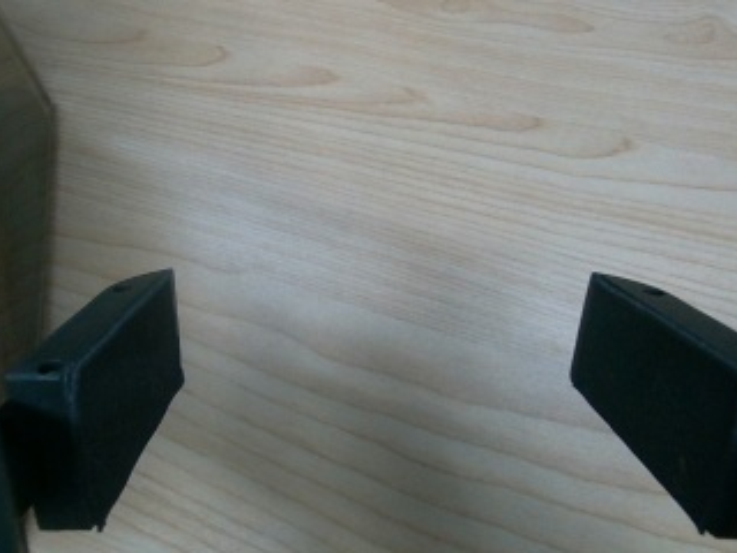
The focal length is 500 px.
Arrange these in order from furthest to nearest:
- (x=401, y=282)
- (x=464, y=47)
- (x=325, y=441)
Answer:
(x=464, y=47)
(x=401, y=282)
(x=325, y=441)

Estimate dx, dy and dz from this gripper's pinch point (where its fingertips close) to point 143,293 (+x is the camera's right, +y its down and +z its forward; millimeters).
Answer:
(-38, -6, -29)

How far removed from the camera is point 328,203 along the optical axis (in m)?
0.182

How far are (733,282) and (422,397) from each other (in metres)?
0.111

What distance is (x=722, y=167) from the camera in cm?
19.4

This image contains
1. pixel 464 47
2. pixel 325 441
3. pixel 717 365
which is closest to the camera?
pixel 717 365

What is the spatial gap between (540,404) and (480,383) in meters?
0.018

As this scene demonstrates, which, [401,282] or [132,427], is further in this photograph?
[401,282]

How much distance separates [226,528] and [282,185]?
11.6cm

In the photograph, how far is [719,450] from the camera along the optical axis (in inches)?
2.83

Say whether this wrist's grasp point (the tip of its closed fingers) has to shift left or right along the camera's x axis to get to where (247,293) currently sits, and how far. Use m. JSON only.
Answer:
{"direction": "left", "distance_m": 0.040}

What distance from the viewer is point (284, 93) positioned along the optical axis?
8.05 inches

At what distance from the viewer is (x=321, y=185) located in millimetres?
186

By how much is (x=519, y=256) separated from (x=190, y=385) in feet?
0.385

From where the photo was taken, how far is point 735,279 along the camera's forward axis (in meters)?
0.175

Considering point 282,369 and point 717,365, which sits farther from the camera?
point 282,369

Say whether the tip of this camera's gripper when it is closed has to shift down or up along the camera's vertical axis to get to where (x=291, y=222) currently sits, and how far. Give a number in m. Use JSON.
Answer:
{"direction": "up", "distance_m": 0.028}

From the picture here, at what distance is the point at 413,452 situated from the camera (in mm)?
148

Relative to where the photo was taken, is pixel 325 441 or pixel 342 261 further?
pixel 342 261

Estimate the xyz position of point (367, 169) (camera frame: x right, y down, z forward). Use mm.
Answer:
(-1, -40, 189)

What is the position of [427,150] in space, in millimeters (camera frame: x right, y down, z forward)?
(22, -48, 193)

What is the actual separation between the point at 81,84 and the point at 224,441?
16.5 centimetres

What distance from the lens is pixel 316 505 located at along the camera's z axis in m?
0.141

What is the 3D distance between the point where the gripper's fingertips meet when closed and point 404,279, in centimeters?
6.0

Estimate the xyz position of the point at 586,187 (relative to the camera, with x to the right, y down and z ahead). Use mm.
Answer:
(78, -32, 188)

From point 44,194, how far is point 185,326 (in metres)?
0.081

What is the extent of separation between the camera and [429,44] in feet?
0.712
